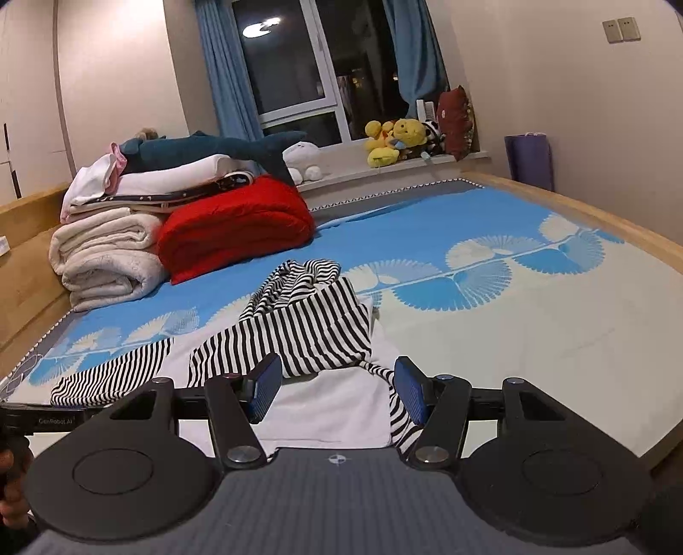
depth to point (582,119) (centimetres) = 83.7
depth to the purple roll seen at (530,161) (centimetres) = 115.5
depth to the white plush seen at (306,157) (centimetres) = 148.0
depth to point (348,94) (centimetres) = 200.5
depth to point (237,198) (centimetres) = 102.3
